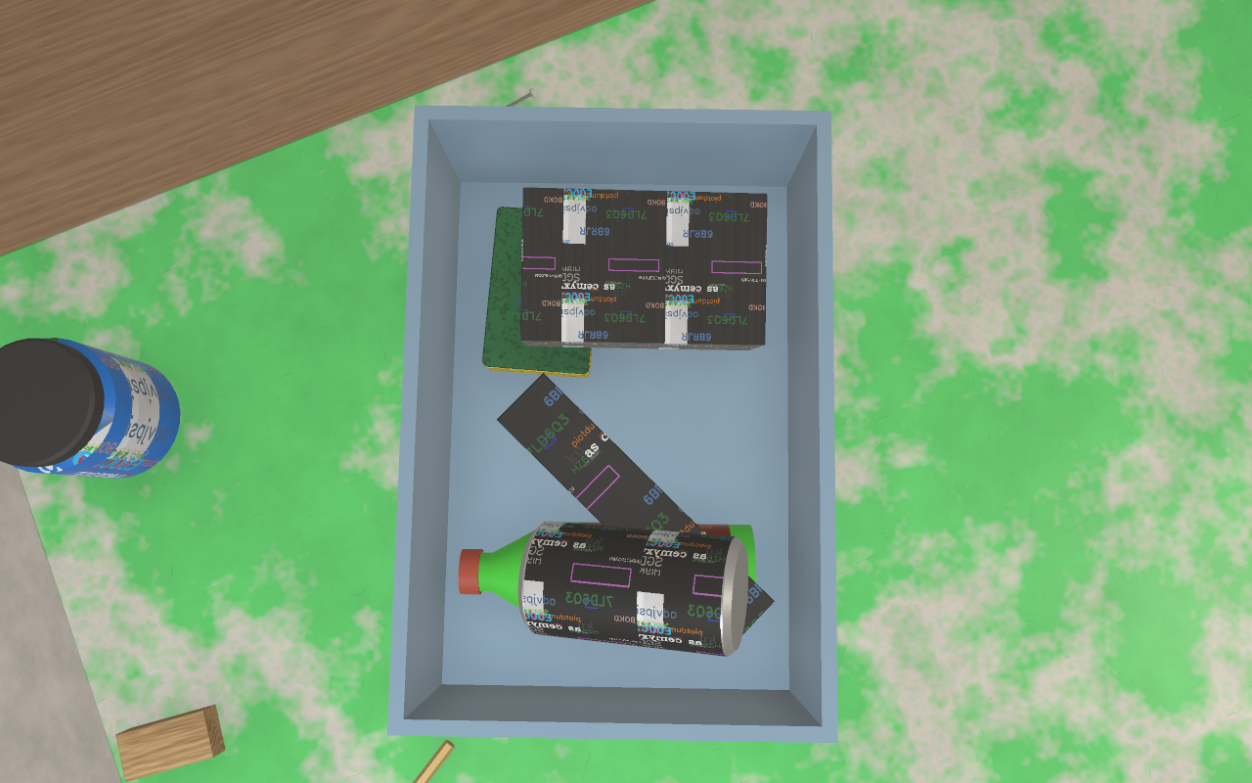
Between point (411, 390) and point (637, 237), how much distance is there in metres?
0.17

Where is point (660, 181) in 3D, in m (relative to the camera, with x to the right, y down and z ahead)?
(0.025, -0.154, 0.720)

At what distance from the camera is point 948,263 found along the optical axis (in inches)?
28.45

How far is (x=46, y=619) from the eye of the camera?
3.680 feet

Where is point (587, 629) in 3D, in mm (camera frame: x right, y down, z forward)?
(-22, 133, 549)

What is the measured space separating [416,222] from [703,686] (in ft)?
1.21

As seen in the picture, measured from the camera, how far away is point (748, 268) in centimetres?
63.3

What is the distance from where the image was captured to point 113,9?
5.167 ft

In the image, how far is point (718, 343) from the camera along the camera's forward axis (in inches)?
24.87

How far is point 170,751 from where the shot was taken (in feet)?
2.17

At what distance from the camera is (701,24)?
0.75m

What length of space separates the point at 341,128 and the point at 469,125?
165 millimetres

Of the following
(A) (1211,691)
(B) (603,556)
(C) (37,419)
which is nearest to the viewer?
(B) (603,556)

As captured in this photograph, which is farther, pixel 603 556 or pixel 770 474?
pixel 770 474

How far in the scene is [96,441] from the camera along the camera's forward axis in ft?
2.00

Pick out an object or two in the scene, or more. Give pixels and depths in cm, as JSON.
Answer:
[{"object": "can", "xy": [635, 586], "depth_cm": 53.4}, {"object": "jar", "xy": [82, 410], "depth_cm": 59.6}]

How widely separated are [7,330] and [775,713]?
0.61 meters

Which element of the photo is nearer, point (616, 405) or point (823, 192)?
point (823, 192)
